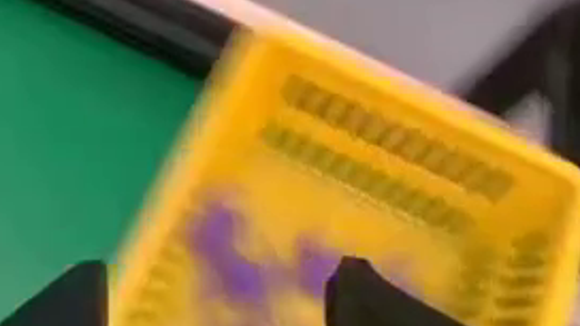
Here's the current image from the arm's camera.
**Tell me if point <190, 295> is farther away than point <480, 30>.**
no

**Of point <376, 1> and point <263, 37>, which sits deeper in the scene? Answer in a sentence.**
Given point <376, 1> and point <263, 37>, the farther one from the lens is point <376, 1>.

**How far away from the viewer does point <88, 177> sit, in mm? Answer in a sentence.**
Measured from the camera, point <88, 177> is 253 millimeters away.

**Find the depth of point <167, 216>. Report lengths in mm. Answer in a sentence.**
The distance between the lens and point <167, 216> is 188 millimeters.

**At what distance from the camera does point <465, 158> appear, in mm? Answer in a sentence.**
The photo places point <465, 158> at a depth of 229 millimeters.

